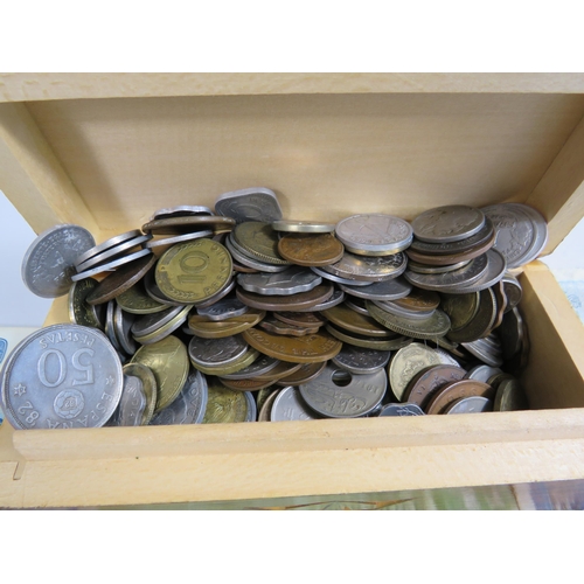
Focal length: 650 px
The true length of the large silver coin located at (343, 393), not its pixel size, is 0.025 m.
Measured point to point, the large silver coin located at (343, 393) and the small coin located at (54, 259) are 0.089 m apart.
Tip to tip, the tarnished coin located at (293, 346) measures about 0.026 m.
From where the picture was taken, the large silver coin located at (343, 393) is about 0.191 m away.
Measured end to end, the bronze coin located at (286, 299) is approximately 0.024 m.
